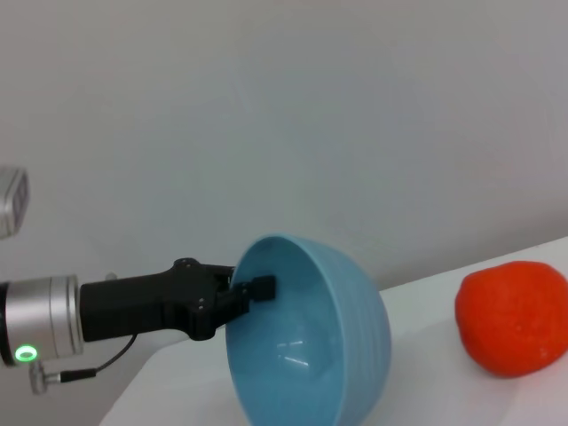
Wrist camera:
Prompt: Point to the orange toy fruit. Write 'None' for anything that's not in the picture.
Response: (515, 318)

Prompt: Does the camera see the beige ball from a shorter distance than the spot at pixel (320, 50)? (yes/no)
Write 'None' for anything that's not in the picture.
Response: None

